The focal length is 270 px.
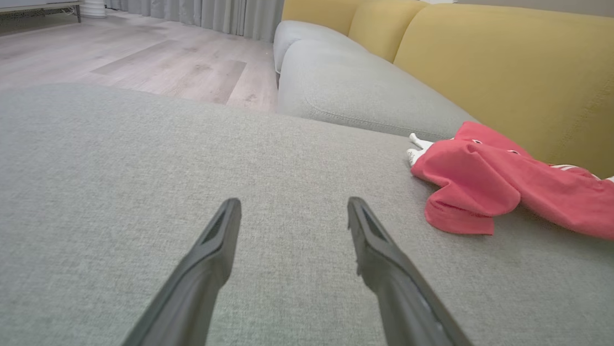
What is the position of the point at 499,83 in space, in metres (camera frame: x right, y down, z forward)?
(0.574, -0.267, 0.829)

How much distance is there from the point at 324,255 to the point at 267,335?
0.211 ft

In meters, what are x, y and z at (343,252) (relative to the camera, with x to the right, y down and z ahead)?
(0.026, 0.056, 0.189)

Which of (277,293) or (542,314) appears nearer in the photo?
(277,293)

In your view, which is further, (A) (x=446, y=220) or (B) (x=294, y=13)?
(B) (x=294, y=13)

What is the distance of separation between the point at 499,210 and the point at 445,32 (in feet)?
3.885

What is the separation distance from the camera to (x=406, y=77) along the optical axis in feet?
3.457

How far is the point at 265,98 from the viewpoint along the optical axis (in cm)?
158.3

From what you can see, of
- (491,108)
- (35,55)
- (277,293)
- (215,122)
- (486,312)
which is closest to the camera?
(277,293)

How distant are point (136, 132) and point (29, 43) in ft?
6.713

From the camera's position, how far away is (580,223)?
245 mm

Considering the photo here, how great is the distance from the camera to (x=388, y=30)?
1660 millimetres

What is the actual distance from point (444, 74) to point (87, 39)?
2247mm

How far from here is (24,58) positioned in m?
1.275

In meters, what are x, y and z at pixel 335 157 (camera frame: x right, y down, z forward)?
(0.032, -0.017, 0.301)

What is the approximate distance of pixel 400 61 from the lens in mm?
1522

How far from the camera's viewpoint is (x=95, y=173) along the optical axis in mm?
198

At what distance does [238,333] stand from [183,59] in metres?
2.118

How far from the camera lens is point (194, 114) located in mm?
328

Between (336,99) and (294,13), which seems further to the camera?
(294,13)

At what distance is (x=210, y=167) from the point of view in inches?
9.26

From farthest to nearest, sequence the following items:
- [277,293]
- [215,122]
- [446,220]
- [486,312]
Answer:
[215,122]
[446,220]
[486,312]
[277,293]

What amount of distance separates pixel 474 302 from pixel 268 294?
0.139 metres
